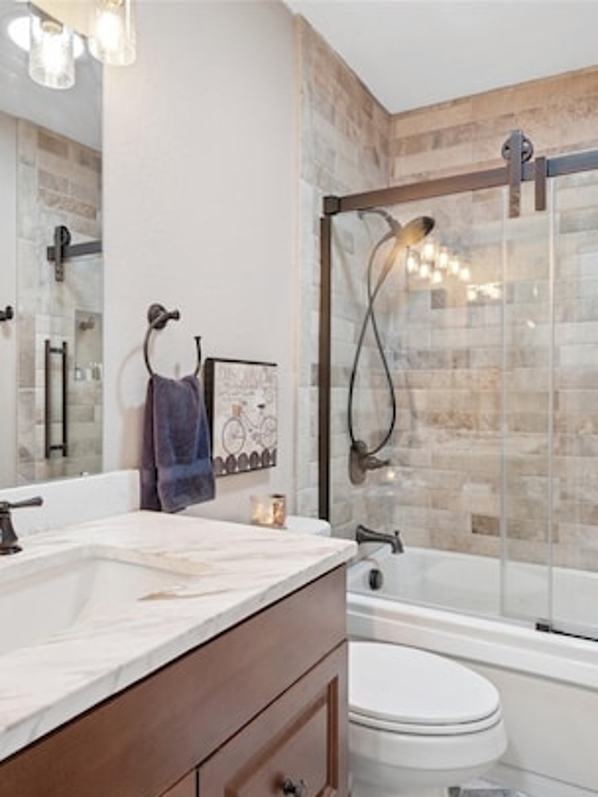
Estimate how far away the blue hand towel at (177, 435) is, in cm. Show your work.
Opposite edges: (178, 379), (177, 512)
Actual size: about 35.2 cm
Apparent size = sqrt((178 - 177)^2 + (512 - 379)^2) = 133 px
Focal length: about 580 px
Distance = focal length * actual size / apparent size = 580 * 35.2 / 133 = 153.5 cm
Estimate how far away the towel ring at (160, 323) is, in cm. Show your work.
Opposite edges: (154, 303), (154, 374)
Actual size: about 19.2 cm
Apparent size = 374 - 303 = 71 px
Distance = focal length * actual size / apparent size = 580 * 19.2 / 71 = 156.8 cm
